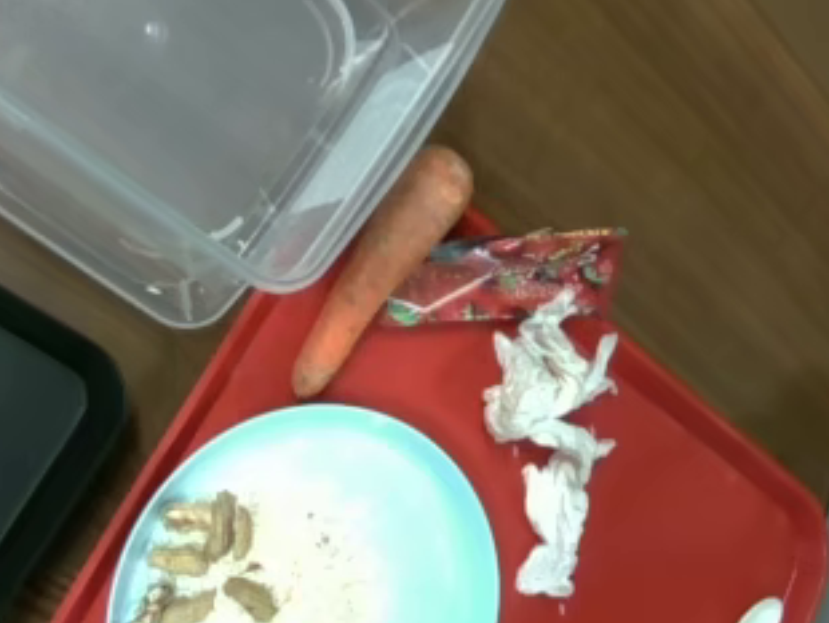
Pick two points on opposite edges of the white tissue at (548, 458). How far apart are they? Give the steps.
True size ≈ 15.5 cm
Opposite edges: (545, 594), (552, 300)
Apparent size = √((552 − 545)² + (594 − 300)²) = 294 px
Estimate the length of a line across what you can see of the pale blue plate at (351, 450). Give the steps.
True size ≈ 18.2 cm
Opposite edges: (108, 613), (498, 613)
Apparent size = 498 − 108 = 390 px
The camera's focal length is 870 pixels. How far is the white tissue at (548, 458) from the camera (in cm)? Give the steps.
Depth = focal length × true size ÷ apparent size = 870 × 15.5 ÷ 294 = 45.9 cm
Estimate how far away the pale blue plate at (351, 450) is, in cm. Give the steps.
Depth = focal length × true size ÷ apparent size = 870 × 18.2 ÷ 390 = 40.6 cm
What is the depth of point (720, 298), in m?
0.540
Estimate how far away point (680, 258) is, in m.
0.525
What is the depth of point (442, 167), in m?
0.391
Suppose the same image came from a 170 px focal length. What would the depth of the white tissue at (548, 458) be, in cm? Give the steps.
Depth = focal length × true size ÷ apparent size = 170 × 15.5 ÷ 294 = 9.0 cm
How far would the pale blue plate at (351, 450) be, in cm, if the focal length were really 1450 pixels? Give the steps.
Depth = focal length × true size ÷ apparent size = 1450 × 18.2 ÷ 390 = 67.7 cm
